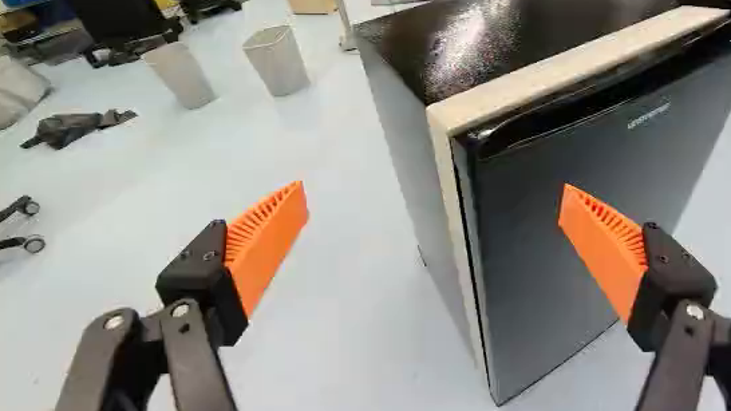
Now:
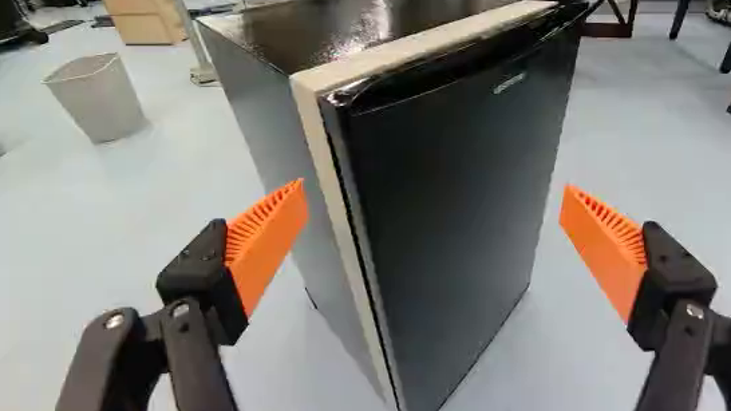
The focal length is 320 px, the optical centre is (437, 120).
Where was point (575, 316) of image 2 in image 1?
hidden
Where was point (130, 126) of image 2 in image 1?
[297, 84]
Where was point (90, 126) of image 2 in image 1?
[270, 83]
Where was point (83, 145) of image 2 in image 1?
[266, 97]
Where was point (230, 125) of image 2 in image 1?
[367, 90]
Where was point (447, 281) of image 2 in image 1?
[548, 291]
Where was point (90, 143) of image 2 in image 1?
[270, 96]
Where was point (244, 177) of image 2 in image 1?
[376, 139]
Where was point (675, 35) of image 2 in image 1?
out of view
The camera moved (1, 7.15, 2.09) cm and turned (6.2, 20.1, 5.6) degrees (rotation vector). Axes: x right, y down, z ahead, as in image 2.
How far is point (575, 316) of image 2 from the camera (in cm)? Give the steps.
Match in image 1: hidden, so can't triangulate
Depth by eye ≈ 89.0 cm
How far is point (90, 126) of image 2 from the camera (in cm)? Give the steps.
Match in image 1: (270, 83)
Lens distortion: too large to triangulate
Depth by eye ≈ 161.8 cm
